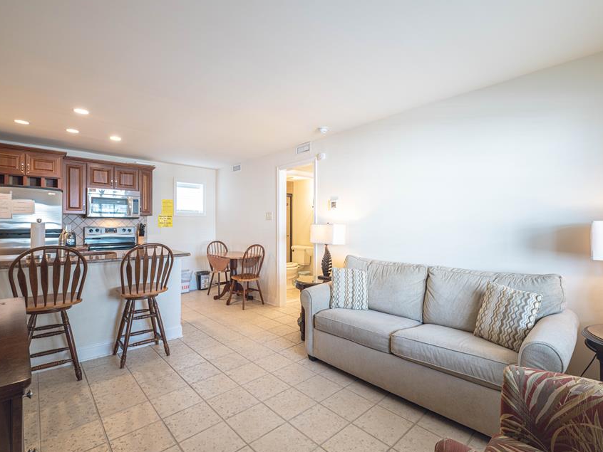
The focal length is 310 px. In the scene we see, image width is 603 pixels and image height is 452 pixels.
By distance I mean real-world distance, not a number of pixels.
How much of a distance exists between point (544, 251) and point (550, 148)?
0.77 meters

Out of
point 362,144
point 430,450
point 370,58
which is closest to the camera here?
point 430,450

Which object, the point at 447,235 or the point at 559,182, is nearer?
the point at 559,182

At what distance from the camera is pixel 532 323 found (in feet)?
6.29

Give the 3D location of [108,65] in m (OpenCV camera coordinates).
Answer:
(-1.38, -1.16, 2.23)

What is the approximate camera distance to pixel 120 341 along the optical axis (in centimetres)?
306

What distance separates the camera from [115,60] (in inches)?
85.1

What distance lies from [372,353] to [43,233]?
10.5 ft

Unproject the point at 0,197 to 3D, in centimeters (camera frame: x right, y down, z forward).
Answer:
(-360, -34, 378)

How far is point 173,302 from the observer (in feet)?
11.3

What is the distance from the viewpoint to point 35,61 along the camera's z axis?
2.18 meters

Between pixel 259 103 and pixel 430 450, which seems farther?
pixel 259 103

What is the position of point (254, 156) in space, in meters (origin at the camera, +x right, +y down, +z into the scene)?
(-0.76, -1.15, 5.11)

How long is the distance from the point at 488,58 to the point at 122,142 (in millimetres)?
4362

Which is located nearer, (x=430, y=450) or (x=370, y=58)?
(x=430, y=450)

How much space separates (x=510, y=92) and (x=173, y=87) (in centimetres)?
276

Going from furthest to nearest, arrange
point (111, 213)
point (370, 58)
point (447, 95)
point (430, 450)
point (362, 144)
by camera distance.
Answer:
1. point (111, 213)
2. point (362, 144)
3. point (447, 95)
4. point (370, 58)
5. point (430, 450)

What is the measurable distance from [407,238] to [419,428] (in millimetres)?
1653

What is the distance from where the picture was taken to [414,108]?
302 cm

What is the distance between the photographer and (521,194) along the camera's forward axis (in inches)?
93.3

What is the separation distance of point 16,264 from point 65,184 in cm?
250

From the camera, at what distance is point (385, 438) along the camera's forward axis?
188 cm

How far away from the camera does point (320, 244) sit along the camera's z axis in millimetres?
4006
